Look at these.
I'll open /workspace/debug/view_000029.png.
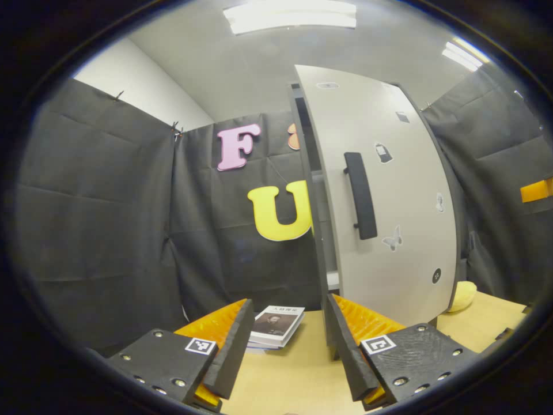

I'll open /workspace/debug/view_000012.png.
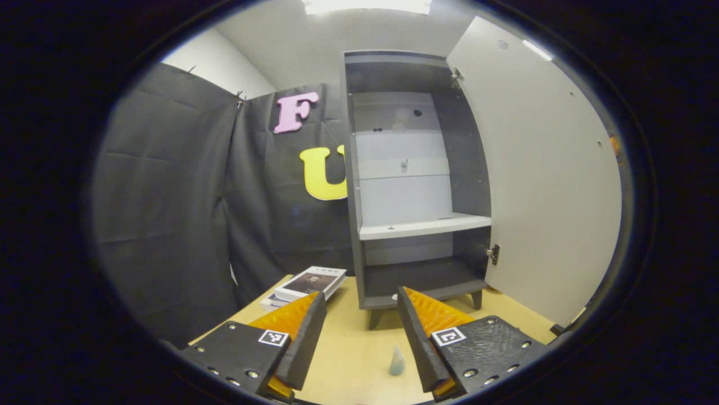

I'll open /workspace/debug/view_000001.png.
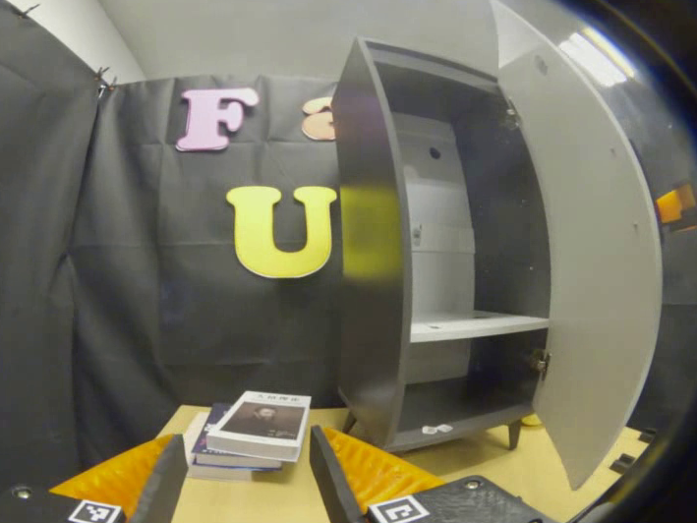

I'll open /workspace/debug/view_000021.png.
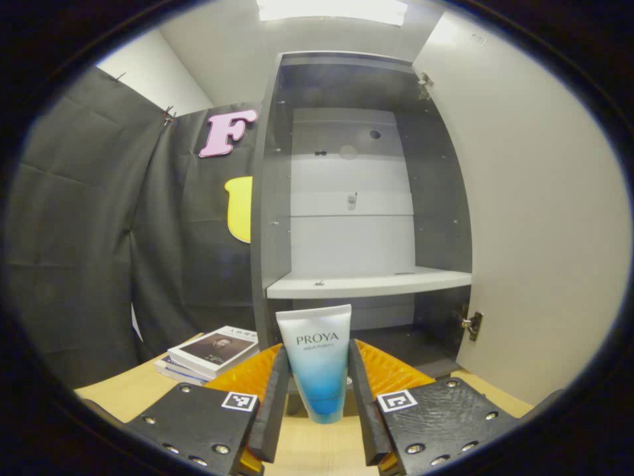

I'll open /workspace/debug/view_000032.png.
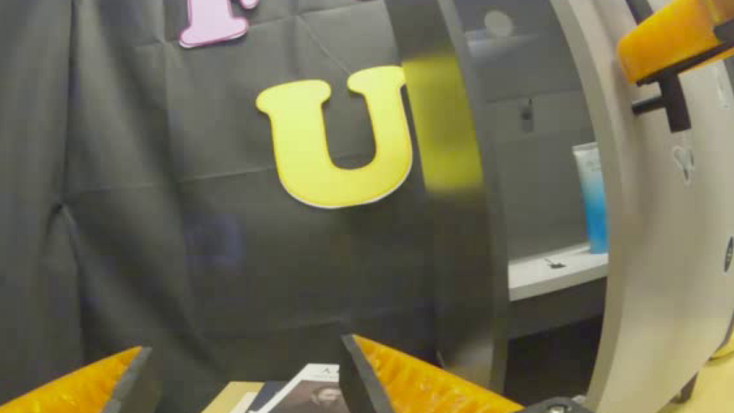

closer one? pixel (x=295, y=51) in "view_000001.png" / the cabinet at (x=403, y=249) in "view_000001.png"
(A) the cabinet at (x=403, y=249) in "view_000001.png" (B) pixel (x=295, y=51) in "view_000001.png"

(A) the cabinet at (x=403, y=249) in "view_000001.png"

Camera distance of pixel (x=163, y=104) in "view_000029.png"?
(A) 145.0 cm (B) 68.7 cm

(A) 145.0 cm

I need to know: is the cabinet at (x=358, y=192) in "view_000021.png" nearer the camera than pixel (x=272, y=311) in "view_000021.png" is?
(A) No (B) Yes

(A) No

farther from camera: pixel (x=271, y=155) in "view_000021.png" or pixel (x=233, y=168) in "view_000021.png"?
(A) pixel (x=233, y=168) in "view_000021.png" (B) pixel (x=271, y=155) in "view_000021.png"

(A) pixel (x=233, y=168) in "view_000021.png"

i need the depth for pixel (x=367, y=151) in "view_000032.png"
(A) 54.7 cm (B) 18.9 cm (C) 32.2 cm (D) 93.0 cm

(D) 93.0 cm

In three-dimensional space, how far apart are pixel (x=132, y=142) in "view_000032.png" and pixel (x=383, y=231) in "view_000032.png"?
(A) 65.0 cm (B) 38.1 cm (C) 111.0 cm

(A) 65.0 cm

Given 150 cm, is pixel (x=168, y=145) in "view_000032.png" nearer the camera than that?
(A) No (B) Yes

(B) Yes

